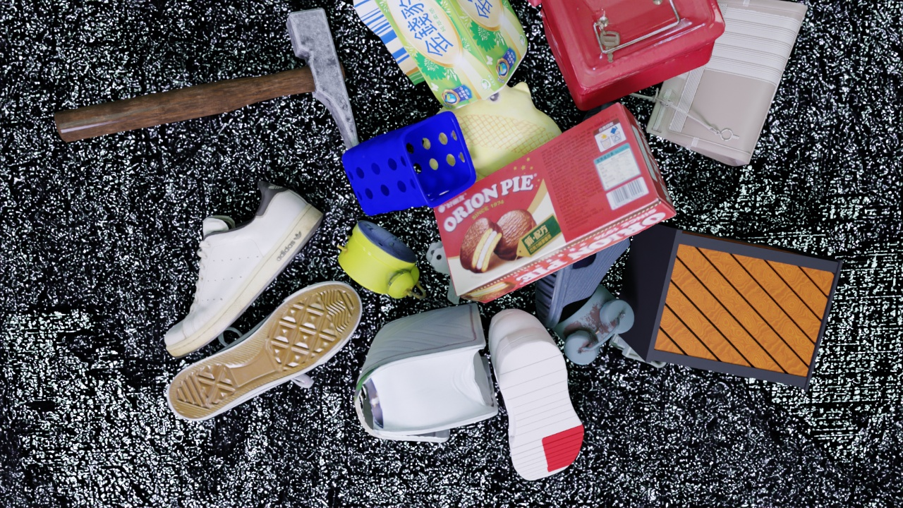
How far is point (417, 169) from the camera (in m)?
0.666
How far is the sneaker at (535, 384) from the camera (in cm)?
77.4
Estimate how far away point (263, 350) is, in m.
0.724
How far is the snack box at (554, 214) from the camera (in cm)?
67.7
